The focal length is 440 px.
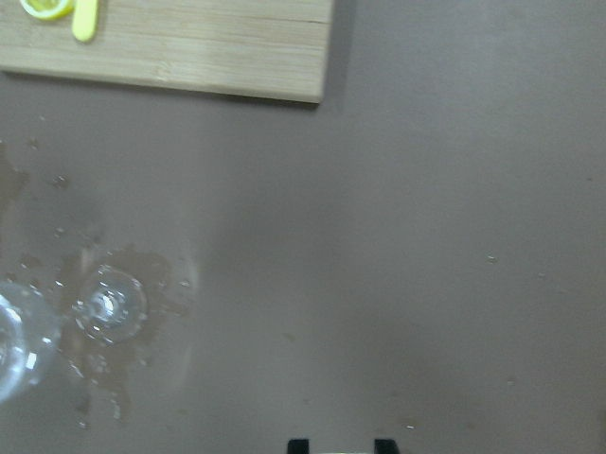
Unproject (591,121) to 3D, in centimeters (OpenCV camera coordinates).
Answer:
(23.2, -8.4, 35.0)

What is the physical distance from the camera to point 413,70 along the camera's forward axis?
0.37 metres

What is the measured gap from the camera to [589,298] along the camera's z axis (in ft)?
1.14

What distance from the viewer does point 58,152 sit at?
0.41m

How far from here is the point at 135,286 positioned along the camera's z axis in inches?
15.69

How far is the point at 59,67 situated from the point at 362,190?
11.81 inches

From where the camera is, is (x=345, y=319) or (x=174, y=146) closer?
(x=345, y=319)

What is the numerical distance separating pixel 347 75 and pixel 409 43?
58mm

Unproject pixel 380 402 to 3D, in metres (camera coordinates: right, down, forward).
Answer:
(0.065, 0.150, 0.369)

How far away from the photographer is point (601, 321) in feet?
1.14

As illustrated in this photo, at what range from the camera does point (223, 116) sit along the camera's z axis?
1.293ft

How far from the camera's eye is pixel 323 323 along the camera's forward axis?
37.9cm

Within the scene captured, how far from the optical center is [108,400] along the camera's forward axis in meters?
0.40

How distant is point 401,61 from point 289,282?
21.4 centimetres

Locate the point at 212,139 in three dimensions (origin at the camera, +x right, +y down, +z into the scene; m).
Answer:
(-0.082, -0.078, 0.395)

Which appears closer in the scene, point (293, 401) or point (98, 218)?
point (293, 401)

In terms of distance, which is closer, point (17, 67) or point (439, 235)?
point (439, 235)

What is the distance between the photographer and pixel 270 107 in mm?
388

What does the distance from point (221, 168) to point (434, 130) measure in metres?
0.19

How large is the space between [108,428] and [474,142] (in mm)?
412

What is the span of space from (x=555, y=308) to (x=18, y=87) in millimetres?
524
